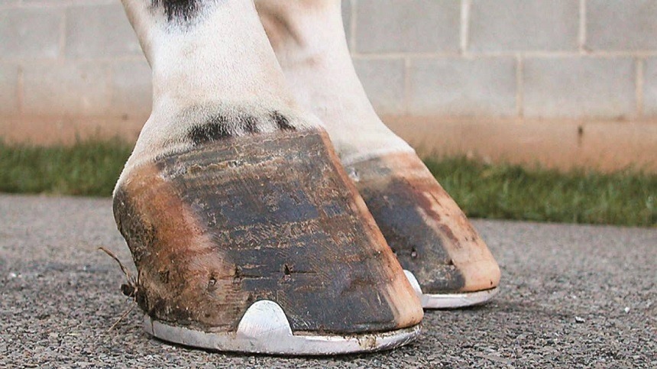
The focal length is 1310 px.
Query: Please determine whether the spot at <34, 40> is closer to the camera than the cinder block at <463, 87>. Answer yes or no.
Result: No.
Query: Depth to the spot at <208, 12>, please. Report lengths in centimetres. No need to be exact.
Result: ~170 centimetres.
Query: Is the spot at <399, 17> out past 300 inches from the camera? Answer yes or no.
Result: No.
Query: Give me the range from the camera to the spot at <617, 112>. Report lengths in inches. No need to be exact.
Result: ~176 inches.
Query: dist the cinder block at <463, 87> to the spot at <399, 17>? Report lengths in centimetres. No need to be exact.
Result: ~36 centimetres.
